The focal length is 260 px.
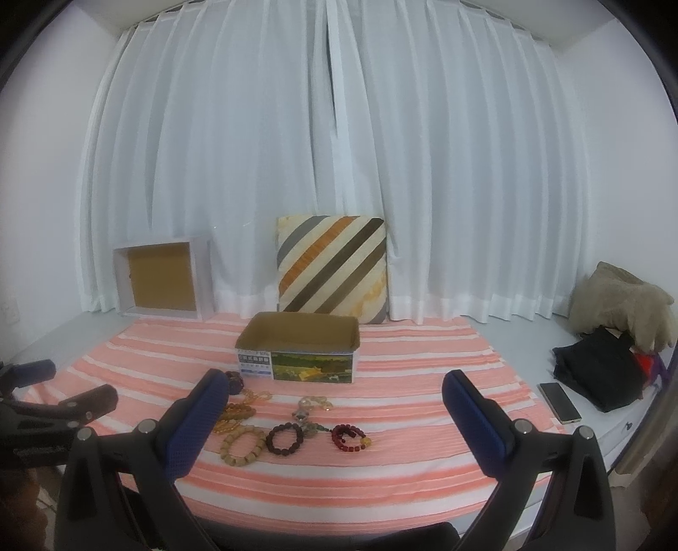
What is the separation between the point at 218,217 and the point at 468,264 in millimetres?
968

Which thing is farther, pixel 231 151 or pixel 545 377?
pixel 231 151

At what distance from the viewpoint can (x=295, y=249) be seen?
2.868 feet

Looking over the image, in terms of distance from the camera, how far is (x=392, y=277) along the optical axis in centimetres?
90.4

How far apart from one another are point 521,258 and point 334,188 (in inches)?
32.02

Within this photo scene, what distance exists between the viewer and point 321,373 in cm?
56.2

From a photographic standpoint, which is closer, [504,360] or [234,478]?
[234,478]

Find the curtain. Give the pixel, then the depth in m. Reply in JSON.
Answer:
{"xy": [339, 170], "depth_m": 0.862}

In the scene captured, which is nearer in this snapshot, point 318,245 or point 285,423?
point 285,423

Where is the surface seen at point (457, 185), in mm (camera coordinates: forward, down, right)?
(808, -385, 445)

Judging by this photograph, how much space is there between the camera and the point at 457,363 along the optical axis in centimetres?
64.1

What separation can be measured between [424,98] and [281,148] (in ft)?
1.820

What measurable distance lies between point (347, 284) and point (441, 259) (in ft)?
1.175

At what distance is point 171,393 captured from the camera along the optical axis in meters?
0.475

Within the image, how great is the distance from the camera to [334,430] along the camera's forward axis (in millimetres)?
417

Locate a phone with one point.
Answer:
(559, 403)

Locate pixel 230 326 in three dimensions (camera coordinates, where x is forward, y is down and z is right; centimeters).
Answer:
(85.2, 12.0, -36.2)

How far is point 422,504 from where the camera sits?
26.0cm

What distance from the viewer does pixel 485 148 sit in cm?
75.9
